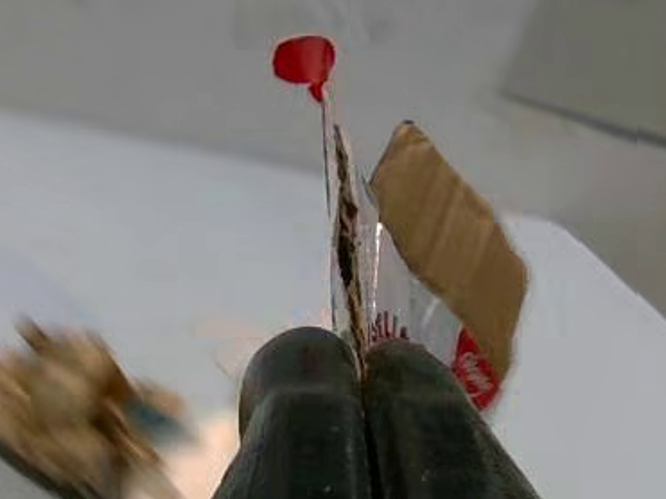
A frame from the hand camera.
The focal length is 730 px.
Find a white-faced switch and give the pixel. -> white-faced switch not found
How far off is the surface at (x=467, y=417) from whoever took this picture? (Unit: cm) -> 7.3
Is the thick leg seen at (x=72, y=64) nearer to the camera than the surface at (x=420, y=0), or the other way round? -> not found
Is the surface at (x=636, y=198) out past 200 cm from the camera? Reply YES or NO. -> NO
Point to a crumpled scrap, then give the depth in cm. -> (x=69, y=406), 24.7 cm
